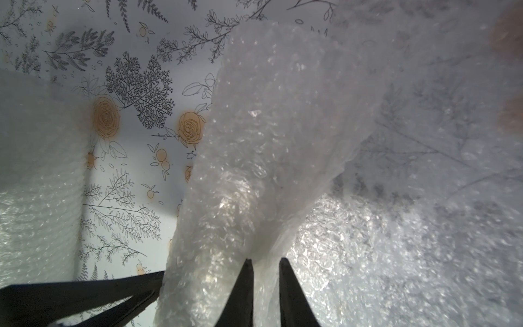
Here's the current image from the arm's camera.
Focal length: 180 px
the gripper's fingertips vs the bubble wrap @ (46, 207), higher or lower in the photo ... lower
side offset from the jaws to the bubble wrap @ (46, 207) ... left 209 mm
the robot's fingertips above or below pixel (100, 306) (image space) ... above
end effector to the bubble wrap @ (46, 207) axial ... 75 mm
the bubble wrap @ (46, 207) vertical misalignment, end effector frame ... down 24 mm
